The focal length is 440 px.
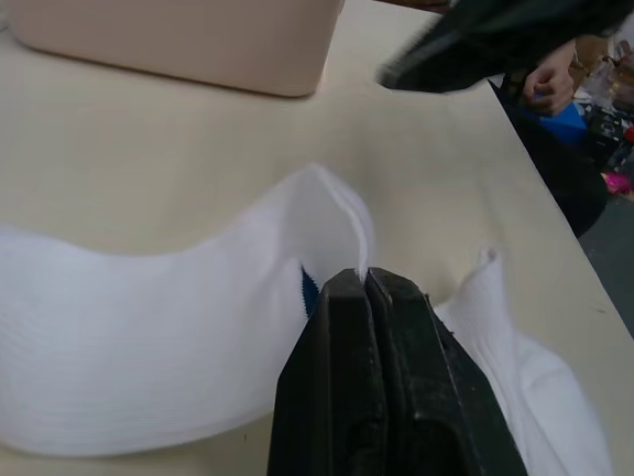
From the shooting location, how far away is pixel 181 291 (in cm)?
13.2

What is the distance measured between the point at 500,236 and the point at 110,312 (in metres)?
0.200

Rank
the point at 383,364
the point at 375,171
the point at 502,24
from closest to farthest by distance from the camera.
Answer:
the point at 383,364
the point at 502,24
the point at 375,171

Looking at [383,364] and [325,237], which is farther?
[325,237]

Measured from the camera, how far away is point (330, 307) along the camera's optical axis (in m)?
0.069

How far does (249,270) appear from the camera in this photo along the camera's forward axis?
0.134 m

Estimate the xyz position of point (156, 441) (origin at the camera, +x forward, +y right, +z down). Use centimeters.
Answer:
(11.3, -4.2, 5.3)

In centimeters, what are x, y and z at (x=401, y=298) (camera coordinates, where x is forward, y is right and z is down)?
(7.0, 1.4, 1.0)

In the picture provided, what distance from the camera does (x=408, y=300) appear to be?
2.75 inches

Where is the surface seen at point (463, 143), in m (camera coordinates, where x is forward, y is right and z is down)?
(0.316, 0.108, -0.069)

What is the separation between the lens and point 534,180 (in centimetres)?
29.3

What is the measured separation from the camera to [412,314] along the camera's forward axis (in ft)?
0.219

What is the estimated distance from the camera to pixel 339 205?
0.107m

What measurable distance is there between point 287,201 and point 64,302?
0.240ft

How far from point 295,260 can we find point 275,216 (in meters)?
0.024

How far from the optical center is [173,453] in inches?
4.68

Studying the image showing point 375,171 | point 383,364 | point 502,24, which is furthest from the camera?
point 375,171

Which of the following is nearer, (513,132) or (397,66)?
(397,66)

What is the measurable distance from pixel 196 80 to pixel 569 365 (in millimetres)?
296

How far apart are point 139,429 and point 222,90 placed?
0.262 metres

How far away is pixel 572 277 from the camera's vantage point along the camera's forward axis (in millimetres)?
226

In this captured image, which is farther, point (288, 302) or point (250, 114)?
point (250, 114)

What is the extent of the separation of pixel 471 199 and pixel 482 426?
0.227m
